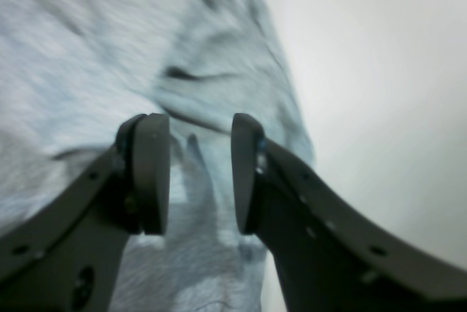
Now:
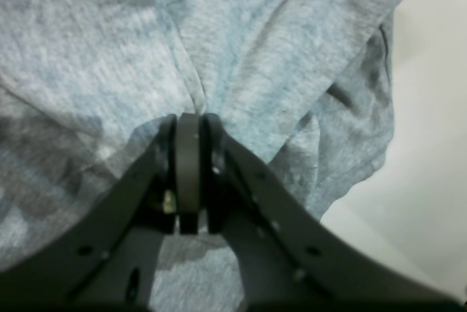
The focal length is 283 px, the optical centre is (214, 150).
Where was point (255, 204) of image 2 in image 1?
on the gripper
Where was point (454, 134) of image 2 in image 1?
[397, 126]
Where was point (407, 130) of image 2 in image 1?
[334, 141]
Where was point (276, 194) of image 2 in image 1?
on the gripper
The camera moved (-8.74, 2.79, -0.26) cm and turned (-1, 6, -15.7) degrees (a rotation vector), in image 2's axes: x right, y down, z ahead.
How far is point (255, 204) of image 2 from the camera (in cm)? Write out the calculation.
In image 1: it moves with the camera, so can't triangulate
Estimated depth ≈ 7.2 cm
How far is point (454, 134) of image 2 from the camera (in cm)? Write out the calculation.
In image 1: (397, 126)
Lens distortion: small
With the camera's turn undone = (397, 126) rotated by (1, -6, 15.7) degrees = (358, 166)
Shift in x = 358 − 454 = -96 px
Pixels from centre = 358 − 214 = 144 px
Depth = (focal length × move right − pixels from centre × move ahead) / shift = (283 × (-8.74) − 144 × (-0.26)) / (-96) = (-2473.42 − (-37.44)) / (-96) = -2435.98 / (-96) = 25.4 cm
